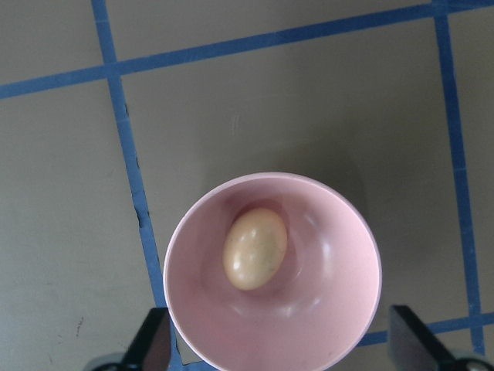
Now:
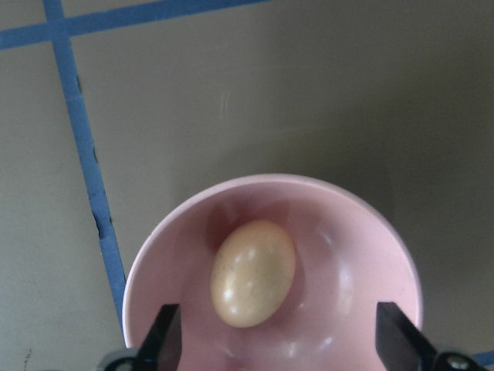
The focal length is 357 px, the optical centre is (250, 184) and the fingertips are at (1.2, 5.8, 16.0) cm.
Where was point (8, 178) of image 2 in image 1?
[70, 182]
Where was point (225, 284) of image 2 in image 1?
[233, 258]
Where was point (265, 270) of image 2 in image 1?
[264, 246]
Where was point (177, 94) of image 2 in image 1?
[199, 117]
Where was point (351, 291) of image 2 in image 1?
[332, 264]
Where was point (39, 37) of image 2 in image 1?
[98, 75]
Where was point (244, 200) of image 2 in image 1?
[249, 193]
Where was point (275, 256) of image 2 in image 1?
[272, 236]
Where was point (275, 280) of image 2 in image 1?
[271, 253]
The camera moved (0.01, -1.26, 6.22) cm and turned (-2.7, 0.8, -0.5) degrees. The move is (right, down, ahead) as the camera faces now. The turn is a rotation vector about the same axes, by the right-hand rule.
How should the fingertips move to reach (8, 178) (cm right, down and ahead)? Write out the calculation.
Same point in image 1: (70, 182)
Lens distortion: small
With the camera's turn undone = (70, 182) rotated by (2.7, -0.8, 0.5) degrees = (64, 163)
Shift in x = 64 - 8 = 56 px
Pixels from centre = 64 - 250 = -186 px
Depth = (focal length * move right - pixels from centre * move ahead) / shift = (357 * 0.01 - (-186) * 6.22) / 56 = (3.57 - (-1156.92)) / 56 = 1160.49 / 56 = 20.7 cm
Right of the camera = (x - centre x) * depth / focal length = (8 - 250) * 20.7 / 357 = -14.0 cm
Down from the camera = (y - centre y) * depth / focal length = (178 - 184) * 20.7 / 357 = -0.3 cm
From the fingertips = (right, down, depth) - fingertips = (-14.0, -0.3, 20.7) - (1.2, 5.8, 16.0) = (-15.2, -6.1, 4.7) cm
Would the fingertips close on that exact spot? no
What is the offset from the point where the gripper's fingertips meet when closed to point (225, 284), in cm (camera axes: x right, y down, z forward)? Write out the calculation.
Same point in image 1: (233, 258)
Lens distortion: small
With the camera's turn undone = (233, 258) rotated by (2.7, -0.8, 0.5) degrees = (228, 240)
Shift in y = 240 - 284 = -44 px
Pixels from centre = 240 - 184 = 56 px
Depth = (focal length * move down - pixels from centre * move ahead) / shift = (357 * (-1.26) - 56 * 6.22) / (-44) = (-449.82 - 348.32) / (-44) = -798.14 / (-44) = 18.1 cm
Right of the camera = (x - centre x) * depth / focal length = (225 - 250) * 18.1 / 357 = -1.3 cm
Down from the camera = (y - centre y) * depth / focal length = (284 - 184) * 18.1 / 357 = 5.1 cm
From the fingertips = (right, down, depth) - fingertips = (-1.3, 5.1, 18.1) - (1.2, 5.8, 16.0) = (-2.5, -0.7, 2.1) cm
Would the fingertips close on that exact spot? no
